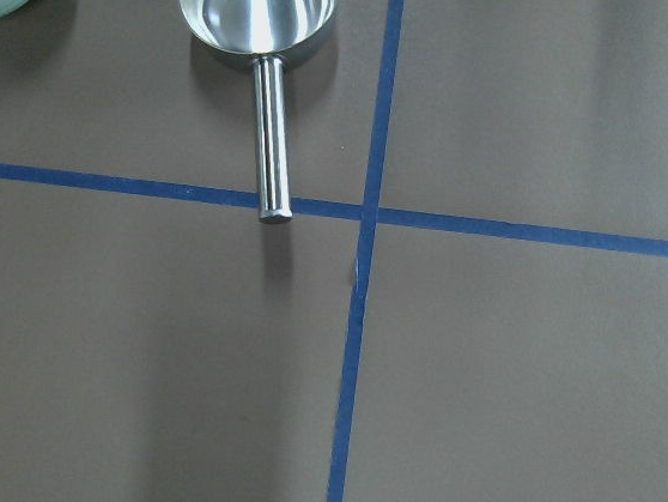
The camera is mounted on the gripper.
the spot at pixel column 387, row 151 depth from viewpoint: 0.36 meters
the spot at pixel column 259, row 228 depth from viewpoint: 0.36 meters
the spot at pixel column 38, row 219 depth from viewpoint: 0.36 meters
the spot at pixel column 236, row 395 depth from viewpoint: 0.35 meters
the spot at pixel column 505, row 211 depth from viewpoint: 0.35 meters
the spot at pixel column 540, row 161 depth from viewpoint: 0.36 meters
